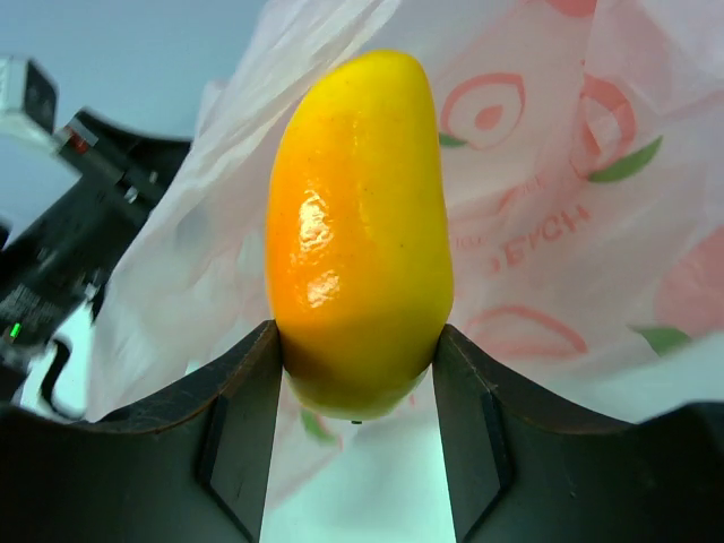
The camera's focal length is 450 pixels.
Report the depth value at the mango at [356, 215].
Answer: 12.1 cm.
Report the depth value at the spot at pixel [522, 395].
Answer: 8.3 cm.
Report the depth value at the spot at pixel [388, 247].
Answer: 12.1 cm.
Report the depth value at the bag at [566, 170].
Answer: 27.4 cm.
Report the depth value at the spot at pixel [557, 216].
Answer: 26.3 cm.
